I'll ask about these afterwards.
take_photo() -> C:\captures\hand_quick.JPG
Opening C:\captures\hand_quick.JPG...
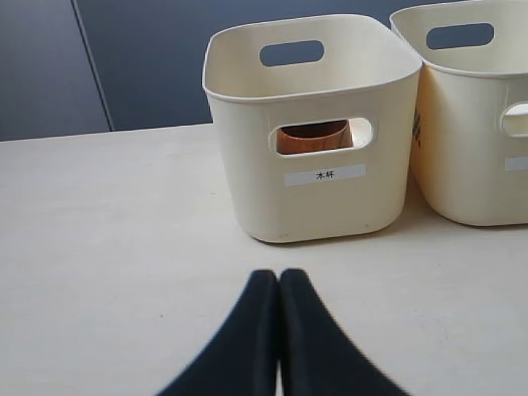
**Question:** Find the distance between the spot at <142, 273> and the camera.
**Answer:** 45.6 centimeters

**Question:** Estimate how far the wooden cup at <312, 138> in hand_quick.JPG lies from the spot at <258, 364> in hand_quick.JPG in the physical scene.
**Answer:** 43.7 centimeters

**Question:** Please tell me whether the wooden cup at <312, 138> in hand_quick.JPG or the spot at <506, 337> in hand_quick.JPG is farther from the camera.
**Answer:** The wooden cup at <312, 138> in hand_quick.JPG

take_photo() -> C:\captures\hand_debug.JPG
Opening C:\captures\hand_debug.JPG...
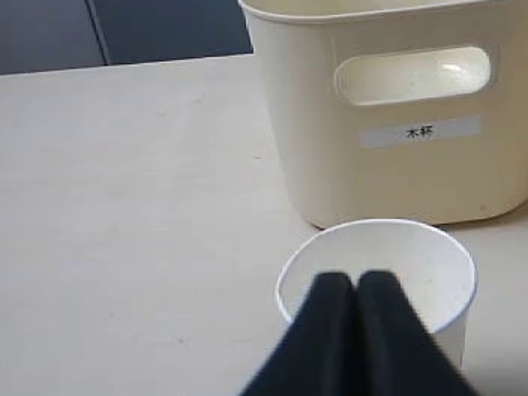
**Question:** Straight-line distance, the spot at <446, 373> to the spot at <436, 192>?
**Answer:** 36.8 centimeters

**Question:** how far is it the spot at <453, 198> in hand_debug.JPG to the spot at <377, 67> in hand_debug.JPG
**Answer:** 21.5 centimeters

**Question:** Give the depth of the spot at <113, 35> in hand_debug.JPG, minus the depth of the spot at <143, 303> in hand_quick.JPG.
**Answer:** 63.5 centimeters

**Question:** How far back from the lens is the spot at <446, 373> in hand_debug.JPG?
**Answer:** 8.5 centimeters

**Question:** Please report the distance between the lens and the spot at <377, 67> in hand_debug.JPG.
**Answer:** 62.7 centimeters

